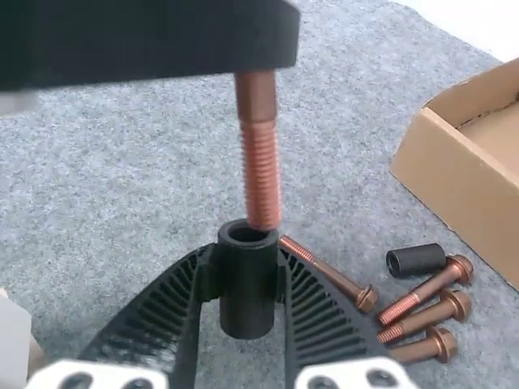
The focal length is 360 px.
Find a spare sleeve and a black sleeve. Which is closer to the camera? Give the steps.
Spare sleeve: pixel (416, 259), depth ≈ 24.1 cm
Black sleeve: pixel (247, 307), depth ≈ 12.4 cm
Compare the depths: 12.4 < 24.1
Answer: black sleeve
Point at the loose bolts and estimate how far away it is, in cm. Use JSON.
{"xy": [422, 312], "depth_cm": 22.7}
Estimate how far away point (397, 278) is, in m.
0.249
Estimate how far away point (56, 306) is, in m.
0.223
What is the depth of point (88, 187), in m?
0.276
